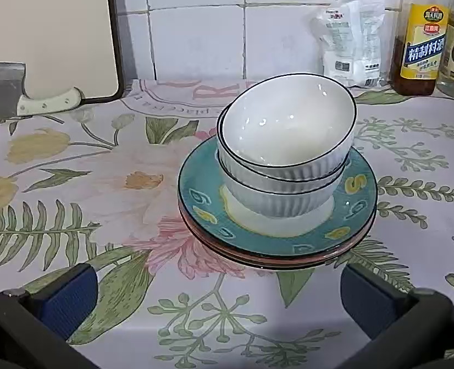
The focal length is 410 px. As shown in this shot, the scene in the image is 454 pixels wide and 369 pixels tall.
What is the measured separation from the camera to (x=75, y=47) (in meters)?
0.58

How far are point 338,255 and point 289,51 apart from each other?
413 mm

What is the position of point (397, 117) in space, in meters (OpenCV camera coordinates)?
(0.262, -0.102, 0.587)

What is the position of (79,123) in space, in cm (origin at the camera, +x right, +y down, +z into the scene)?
(-22.2, -9.2, 58.7)

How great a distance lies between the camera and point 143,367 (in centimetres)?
34.0

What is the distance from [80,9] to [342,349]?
1.858 feet

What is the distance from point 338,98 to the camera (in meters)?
0.35

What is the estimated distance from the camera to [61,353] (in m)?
0.07

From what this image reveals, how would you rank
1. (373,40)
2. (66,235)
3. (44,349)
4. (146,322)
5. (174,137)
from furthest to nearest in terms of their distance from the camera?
(373,40) > (174,137) > (66,235) > (146,322) > (44,349)

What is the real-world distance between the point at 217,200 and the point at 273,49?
1.138 feet

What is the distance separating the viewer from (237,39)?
25.31 inches

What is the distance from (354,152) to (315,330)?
20.0cm

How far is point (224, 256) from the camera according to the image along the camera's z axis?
1.238ft

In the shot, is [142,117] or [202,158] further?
[142,117]

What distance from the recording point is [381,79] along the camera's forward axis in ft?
2.19

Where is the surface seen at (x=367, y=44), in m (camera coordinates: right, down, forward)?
(0.227, -0.224, 0.607)

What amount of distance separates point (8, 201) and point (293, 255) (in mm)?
349

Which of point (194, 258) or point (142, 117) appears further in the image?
point (142, 117)

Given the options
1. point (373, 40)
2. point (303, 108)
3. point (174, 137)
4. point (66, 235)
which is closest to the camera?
point (303, 108)

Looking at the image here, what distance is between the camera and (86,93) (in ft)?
2.05

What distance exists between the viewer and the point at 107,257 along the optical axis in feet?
1.30

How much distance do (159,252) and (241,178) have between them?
12.1 centimetres

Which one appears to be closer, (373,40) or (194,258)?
(194,258)
